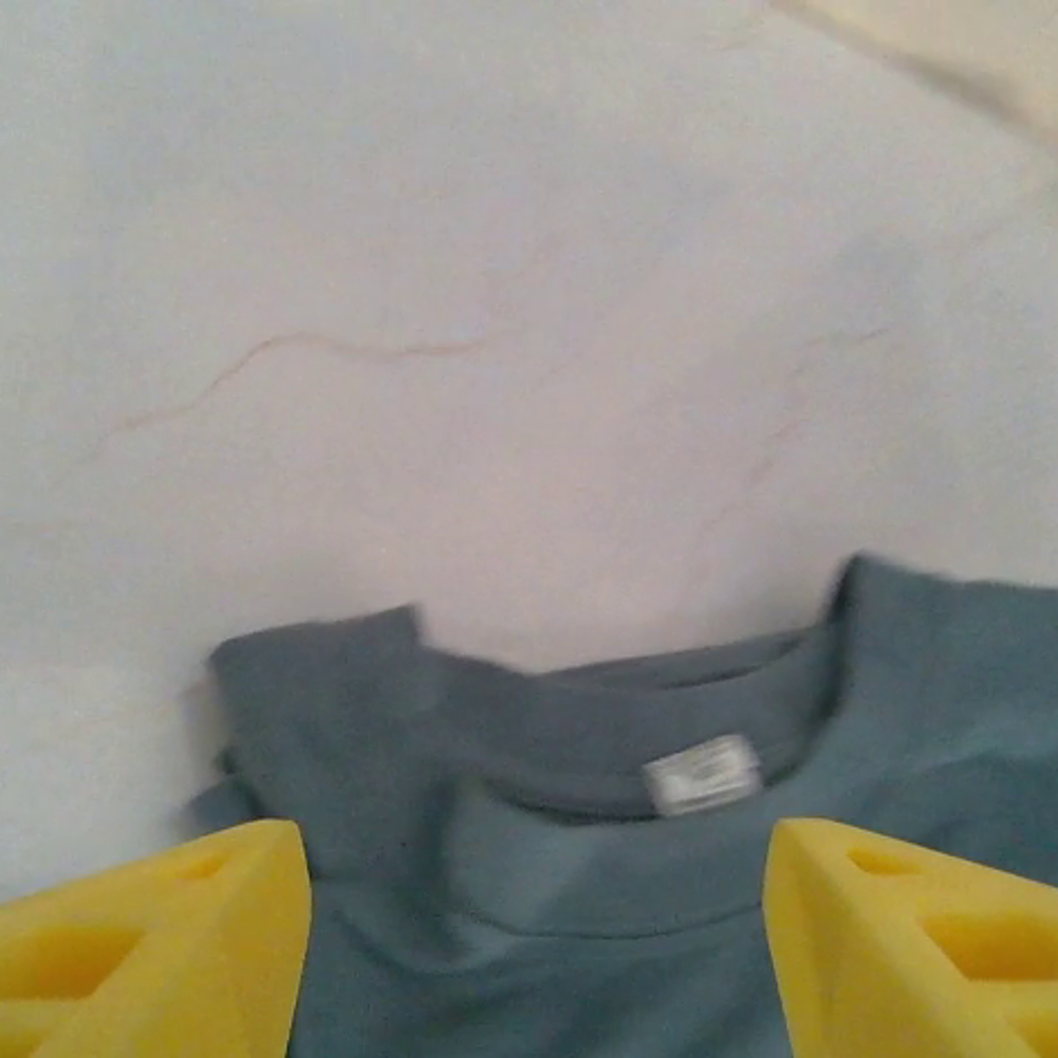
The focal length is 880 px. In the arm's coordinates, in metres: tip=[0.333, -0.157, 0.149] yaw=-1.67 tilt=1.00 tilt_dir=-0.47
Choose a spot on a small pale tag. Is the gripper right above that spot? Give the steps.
Small pale tag: at (702, 776)
Spot straight below the gripper: (248, 915)
Error right in the picture ≈ 0.101 m
Error up in the picture ≈ 0.032 m
Picture right, in the arm's axes = (cos(yaw), sin(yaw)) = (cos(-1.67), sin(-1.67)) = (-0.099, -0.995)
Picture up, in the arm's axes = (-sin(yaw), cos(yaw)) = (0.995, -0.099)
Move = error right · picture right + error up · picture up = 0.101 · (-0.099, -0.995) + 0.032 · (0.995, -0.099) = (0.022, -0.104) m
Goal = tip + move = (0.333, -0.157) + (0.022, -0.104) = (0.355, -0.261) m
Length of the move = √(0.022² + (-0.104)²) = 0.106 m
Lined up (within 0.02 m)? 0.106 ≥ 0.02, so no
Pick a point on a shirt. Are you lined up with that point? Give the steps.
Shirt: at (568, 895)
Spot straight below the gripper: (248, 915)
Error right in the picture ≈ 0.061 m
Error up in the picture ≈ 0.003 m
Picture right, in the arm's axes = (cos(yaw), sin(yaw)) = (cos(-1.67), sin(-1.67)) = (-0.099, -0.995)
Picture up, in the arm's axes = (-sin(yaw), cos(yaw)) = (0.995, -0.099)
Move = error right · picture right + error up · picture up = 0.061 · (-0.099, -0.995) + 0.003 · (0.995, -0.099) = (-0.003, -0.061) m
Goal = tip + move = (0.333, -0.157) + (-0.003, -0.061) = (0.330, -0.218) m
Length of the move = √((-0.003)² + (-0.061)²) = 0.061 m
Lined up (within 0.02 m)? 0.061 ≥ 0.02, so no
